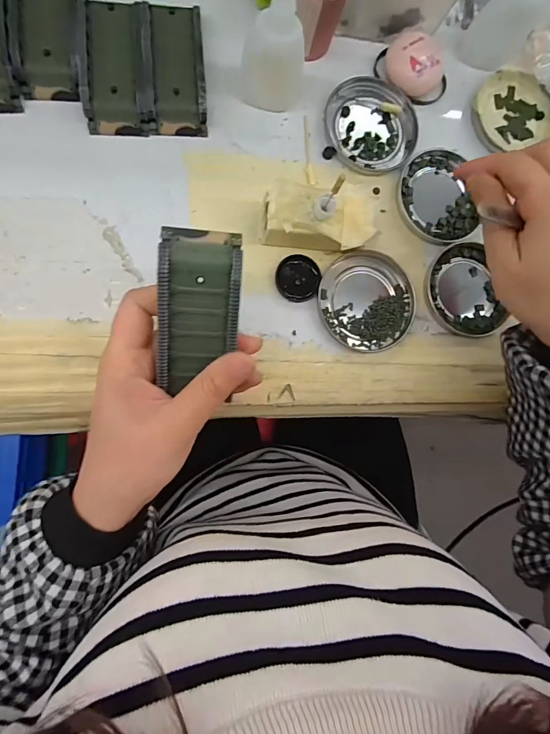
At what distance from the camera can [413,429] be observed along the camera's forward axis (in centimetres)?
117.5

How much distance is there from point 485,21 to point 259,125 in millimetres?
205

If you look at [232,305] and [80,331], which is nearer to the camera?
[232,305]

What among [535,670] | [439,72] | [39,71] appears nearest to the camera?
[535,670]

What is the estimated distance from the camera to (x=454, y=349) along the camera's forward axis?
317 millimetres

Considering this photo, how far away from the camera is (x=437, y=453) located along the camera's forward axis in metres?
1.148

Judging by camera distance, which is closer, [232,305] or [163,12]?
[232,305]

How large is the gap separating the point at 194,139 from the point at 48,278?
0.493 feet

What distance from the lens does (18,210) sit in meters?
0.271

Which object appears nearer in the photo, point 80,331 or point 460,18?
point 80,331

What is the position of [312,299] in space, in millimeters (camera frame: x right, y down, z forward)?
(30, -53, 303)

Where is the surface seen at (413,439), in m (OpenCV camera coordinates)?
(0.418, 0.216, 1.174)

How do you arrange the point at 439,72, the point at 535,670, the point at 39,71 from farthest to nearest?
1. the point at 439,72
2. the point at 39,71
3. the point at 535,670

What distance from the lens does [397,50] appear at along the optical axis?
0.306 metres

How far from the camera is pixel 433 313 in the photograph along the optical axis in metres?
0.317

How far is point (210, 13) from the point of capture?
29.5 cm

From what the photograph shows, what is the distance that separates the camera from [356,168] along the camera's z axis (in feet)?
1.029

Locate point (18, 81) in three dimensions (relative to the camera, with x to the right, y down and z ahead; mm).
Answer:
(-179, -200, 265)

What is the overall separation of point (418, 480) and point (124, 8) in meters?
1.193

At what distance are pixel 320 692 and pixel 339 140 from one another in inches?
13.97

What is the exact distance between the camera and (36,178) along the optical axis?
0.276 m

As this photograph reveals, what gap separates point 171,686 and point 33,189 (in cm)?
30.9

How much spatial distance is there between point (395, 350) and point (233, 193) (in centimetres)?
17.7
